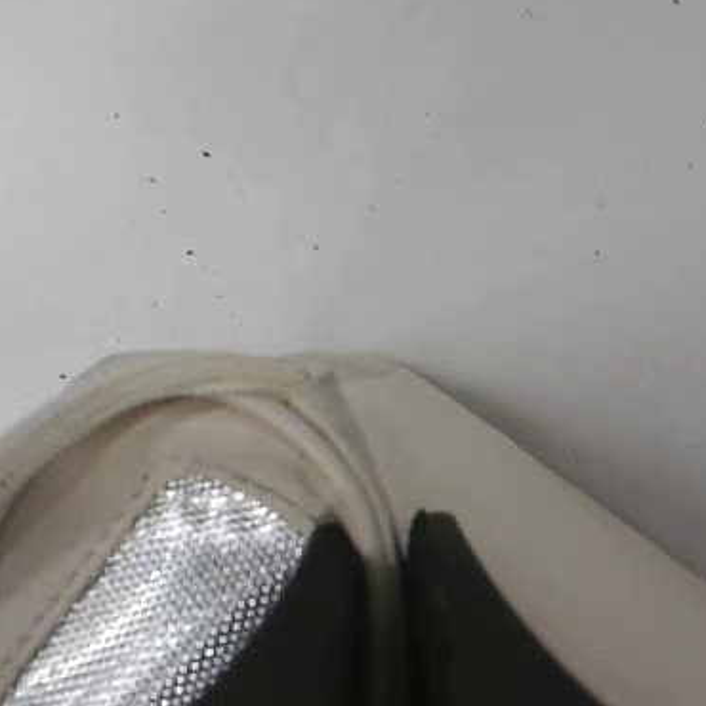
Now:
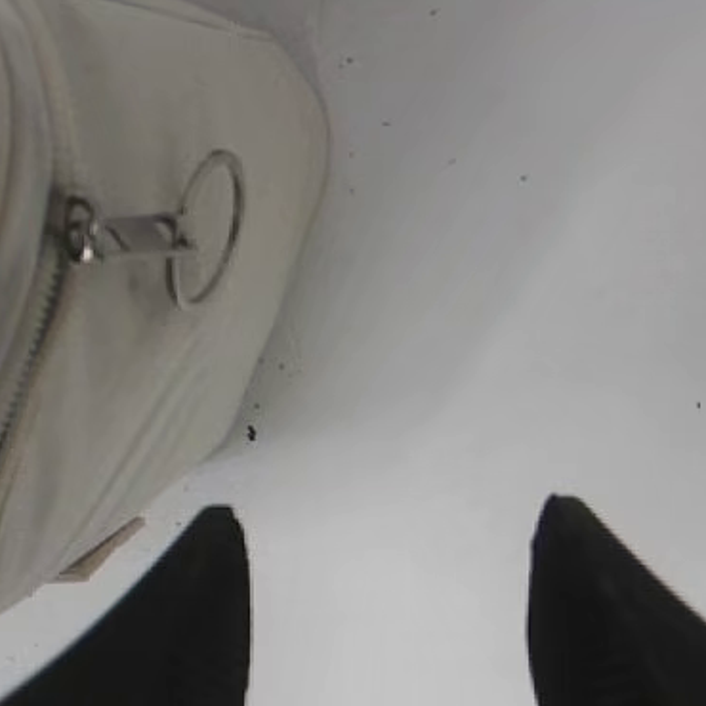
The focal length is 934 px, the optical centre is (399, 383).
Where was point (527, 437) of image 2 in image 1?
out of view
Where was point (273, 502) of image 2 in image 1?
out of view
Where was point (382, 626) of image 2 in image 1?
out of view
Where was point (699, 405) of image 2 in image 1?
out of view
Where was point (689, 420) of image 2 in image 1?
out of view
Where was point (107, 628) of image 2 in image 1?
on the gripper
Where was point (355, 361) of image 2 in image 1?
out of view
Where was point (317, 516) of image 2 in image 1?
out of view
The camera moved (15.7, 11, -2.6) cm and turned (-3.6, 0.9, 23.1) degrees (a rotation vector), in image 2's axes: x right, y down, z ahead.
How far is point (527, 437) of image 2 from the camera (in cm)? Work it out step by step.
In image 1: out of view, so can't triangulate
Estimated depth: about 22.9 cm
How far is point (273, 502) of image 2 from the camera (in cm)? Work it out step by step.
In image 1: out of view, so can't triangulate
Estimated depth: about 25.1 cm
